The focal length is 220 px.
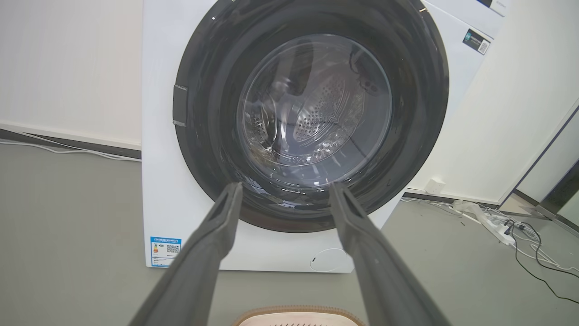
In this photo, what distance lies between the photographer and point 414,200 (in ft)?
4.079

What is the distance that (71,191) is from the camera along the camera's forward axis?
707 mm

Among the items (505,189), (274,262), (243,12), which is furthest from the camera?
(505,189)

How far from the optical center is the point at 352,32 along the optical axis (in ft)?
1.107

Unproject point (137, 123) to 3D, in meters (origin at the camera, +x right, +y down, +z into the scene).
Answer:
(-0.665, -0.150, 0.984)

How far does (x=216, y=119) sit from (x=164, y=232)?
0.973 ft

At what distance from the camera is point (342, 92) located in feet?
1.390

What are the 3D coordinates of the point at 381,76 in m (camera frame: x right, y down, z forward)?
(0.166, -0.140, 0.383)

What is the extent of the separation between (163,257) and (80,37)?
897mm

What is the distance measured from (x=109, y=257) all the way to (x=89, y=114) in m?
0.712

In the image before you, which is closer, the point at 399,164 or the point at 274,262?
the point at 399,164

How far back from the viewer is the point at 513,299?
76.9 cm

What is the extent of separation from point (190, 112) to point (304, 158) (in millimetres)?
240

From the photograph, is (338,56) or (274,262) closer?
(338,56)

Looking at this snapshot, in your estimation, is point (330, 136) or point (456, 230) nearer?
point (330, 136)

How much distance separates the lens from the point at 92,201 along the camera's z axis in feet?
2.280

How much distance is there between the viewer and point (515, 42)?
0.890 metres

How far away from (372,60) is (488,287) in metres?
1.001

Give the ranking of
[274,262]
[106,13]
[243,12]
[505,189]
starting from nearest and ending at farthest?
[243,12] < [274,262] < [106,13] < [505,189]

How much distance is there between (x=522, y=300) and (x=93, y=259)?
4.685 ft

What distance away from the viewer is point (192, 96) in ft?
1.101

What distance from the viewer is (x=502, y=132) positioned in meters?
1.123

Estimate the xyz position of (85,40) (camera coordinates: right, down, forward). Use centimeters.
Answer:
(-76.4, -44.6, 81.3)
